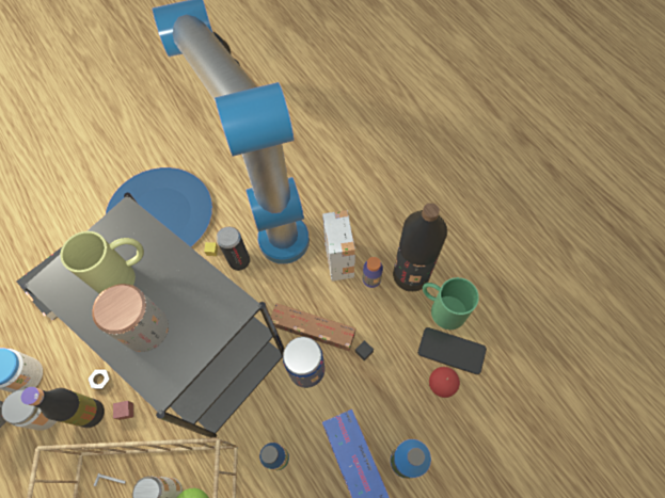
[request] Is the spot at 344,432 nearer the camera than the phone near 452,351, or is it the reverse? Reply in plain English.
[reply] The spot at 344,432 and the phone near 452,351 differ in depth, and the closer of them is the spot at 344,432.
[request] depth from camera for the can near 233,247
Give it in cm. Reply in plain English.
[reply] The image puts the can near 233,247 at a depth of 112.9 cm.
[request] depth from camera for the cube near 123,410
Give it in cm. Reply in plain English.
[reply] From where the picture was taken, the cube near 123,410 is about 108.1 cm away.
[request] What's the distance between the cube near 123,410 and the can near 233,247 (cm)? Reply in plain English.
[reply] The estimated distance from the can near 233,247 to the cube near 123,410 is 40.5 cm.
[request] How far do you reckon the phone near 452,351 is from the spot at 344,432 (cm)? Reply in plain English.
[reply] The straight-line distance between the phone near 452,351 and the spot at 344,432 is 35.9 cm.
[request] Is the spot at 560,346 or the spot at 519,22 the nearer one? Reply in plain English.
[reply] Comparing the spot at 560,346 and the spot at 519,22, the smaller distance from the camera belongs to the spot at 560,346.
[request] The spot at 41,472 or the spot at 63,229, farther from camera? Reply in plain English.
[reply] Given the spot at 41,472 and the spot at 63,229, the farther one from the lens is the spot at 63,229.
